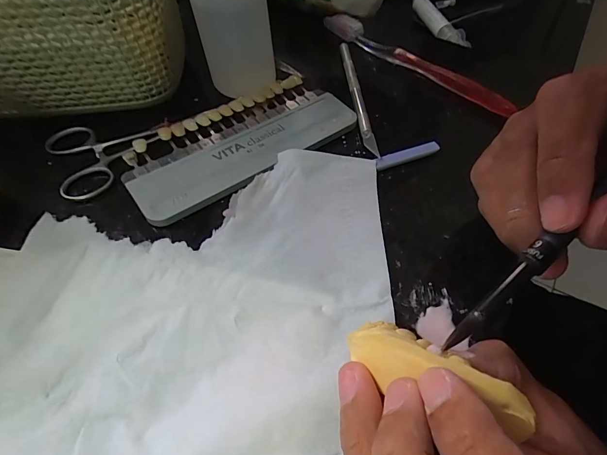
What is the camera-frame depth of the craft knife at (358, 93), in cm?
26.5
